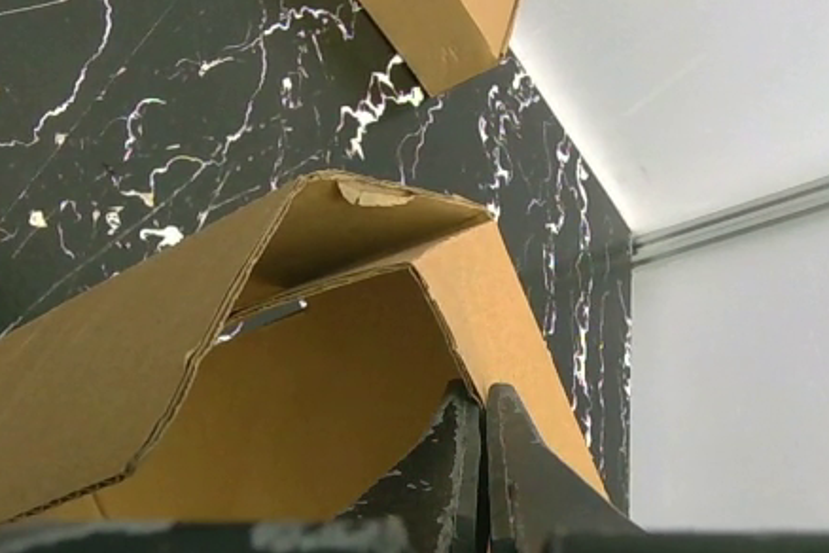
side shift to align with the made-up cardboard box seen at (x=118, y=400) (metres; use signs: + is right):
-0.047
